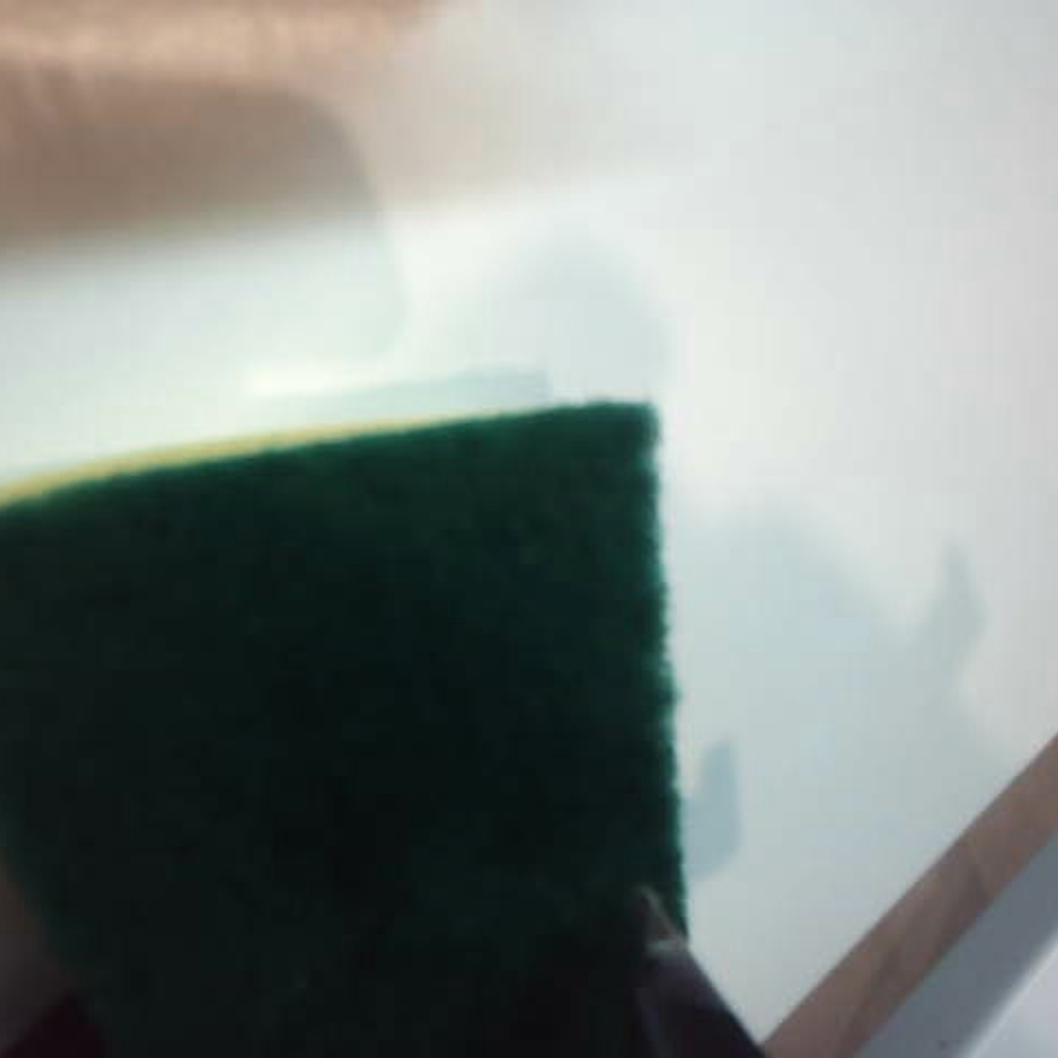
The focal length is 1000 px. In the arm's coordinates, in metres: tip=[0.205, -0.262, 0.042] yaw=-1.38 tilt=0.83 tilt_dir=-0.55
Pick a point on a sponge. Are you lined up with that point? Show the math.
Sponge: pixel (314, 710)
Spot straight below the gripper: (307, 881)
Offset right in the picture ≈ -0.001 m
Offset up in the picture ≈ 0.018 m
Picture right, in the arm's axes = (cos(yaw), sin(yaw)) = (cos(-1.38), sin(-1.38)) = (0.190, -0.982)
Picture up, in the arm's axes = (-sin(yaw), cos(yaw)) = (0.982, 0.190)
Move = offset right * picture right + offset up * picture up = -0.001 * (0.190, -0.982) + 0.018 * (0.982, 0.190) = (0.017, 0.004) m
New position = tip + move = (0.205, -0.262) + (0.017, 0.004) = (0.222, -0.258) m
Distance to move = sqrt(0.017^2 + 0.004^2) = 0.017 m
Lined up (within 0.02 m)? 0.017 < 0.02, so yes
